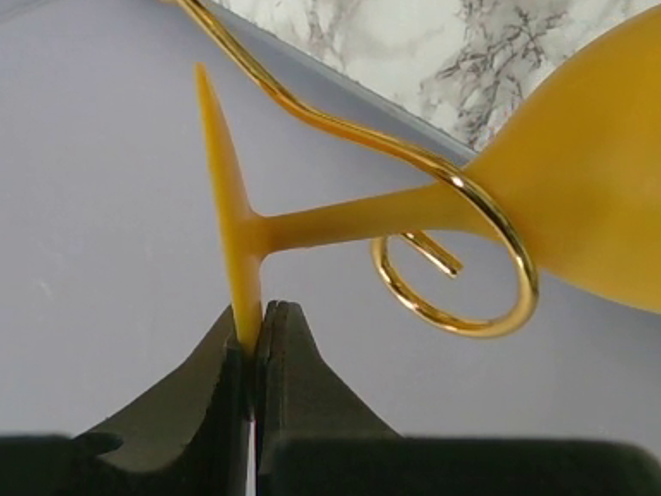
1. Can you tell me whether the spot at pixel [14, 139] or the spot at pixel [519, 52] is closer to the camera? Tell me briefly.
It's the spot at pixel [519, 52].
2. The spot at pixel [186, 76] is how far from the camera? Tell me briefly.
Its depth is about 54.8 cm.
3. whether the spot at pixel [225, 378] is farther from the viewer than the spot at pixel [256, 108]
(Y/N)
N.
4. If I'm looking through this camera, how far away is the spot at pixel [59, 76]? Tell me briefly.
About 53.2 cm.
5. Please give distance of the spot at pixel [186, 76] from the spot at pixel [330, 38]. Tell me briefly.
~13.4 cm
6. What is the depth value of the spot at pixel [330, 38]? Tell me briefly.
About 48.8 cm.
